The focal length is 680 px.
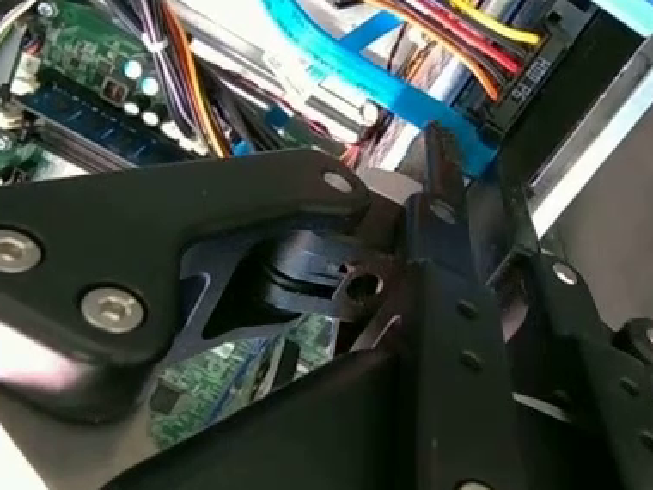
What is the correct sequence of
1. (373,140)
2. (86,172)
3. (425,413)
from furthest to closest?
(86,172)
(373,140)
(425,413)

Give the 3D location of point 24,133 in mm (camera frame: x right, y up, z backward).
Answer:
(-133, 50, -318)

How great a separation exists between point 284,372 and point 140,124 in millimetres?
129

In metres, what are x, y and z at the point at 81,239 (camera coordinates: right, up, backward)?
(-0.028, 0.001, -0.082)

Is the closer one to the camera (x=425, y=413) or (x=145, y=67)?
(x=425, y=413)

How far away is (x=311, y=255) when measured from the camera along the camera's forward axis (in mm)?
113

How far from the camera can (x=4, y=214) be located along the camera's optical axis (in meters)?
0.081

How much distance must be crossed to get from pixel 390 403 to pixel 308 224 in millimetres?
35

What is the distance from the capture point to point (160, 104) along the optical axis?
31.0 cm

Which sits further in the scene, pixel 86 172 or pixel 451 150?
pixel 86 172

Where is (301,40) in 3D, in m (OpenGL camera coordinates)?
(-0.006, 0.048, -0.161)

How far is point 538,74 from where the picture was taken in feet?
0.467

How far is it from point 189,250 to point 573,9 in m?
0.101

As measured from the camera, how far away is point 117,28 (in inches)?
12.01

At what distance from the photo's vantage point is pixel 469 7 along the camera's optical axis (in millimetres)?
143

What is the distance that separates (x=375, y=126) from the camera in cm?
23.5

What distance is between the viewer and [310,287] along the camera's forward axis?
0.118 meters

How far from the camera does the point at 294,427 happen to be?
3.01 inches

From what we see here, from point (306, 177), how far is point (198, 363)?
296 millimetres

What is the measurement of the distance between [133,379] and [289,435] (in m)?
0.017

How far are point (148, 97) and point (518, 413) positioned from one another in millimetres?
259

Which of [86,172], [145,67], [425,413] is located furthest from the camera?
[86,172]

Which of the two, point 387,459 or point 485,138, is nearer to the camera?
point 387,459
